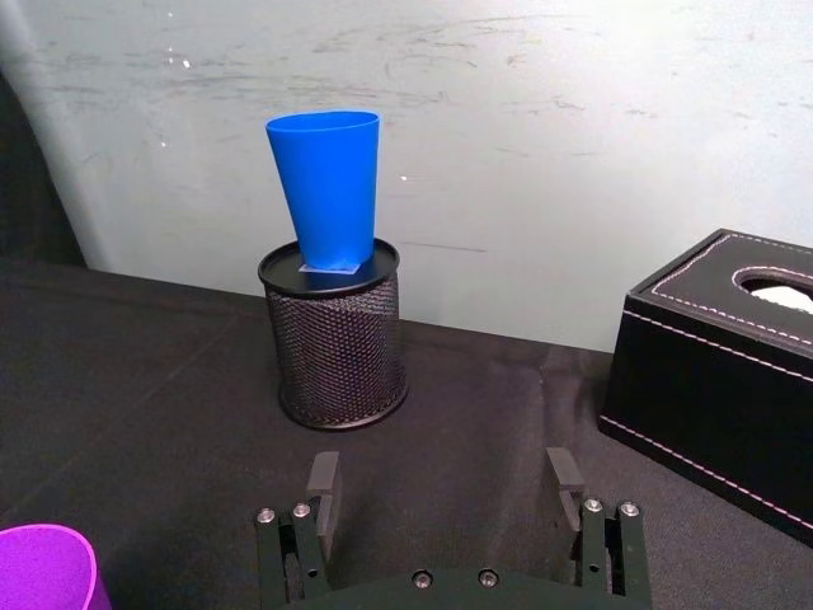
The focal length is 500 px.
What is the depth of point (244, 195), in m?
0.77
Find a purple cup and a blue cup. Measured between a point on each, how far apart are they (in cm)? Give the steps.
Purple cup: pixel (48, 572), depth: about 16.9 cm
Blue cup: pixel (325, 151), depth: about 25.6 cm
Gap in the image plane: about 18.8 cm
Depth gap = 25.6 - 16.9 = 8.7 cm
Total distance = sqrt(gap in the image plane^2 + depth gap^2) = sqrt(18.8^2 + 8.7^2) = 20.7 cm
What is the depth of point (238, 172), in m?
0.75
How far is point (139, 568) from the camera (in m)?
0.23
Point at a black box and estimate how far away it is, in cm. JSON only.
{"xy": [709, 393], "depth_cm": 24.1}
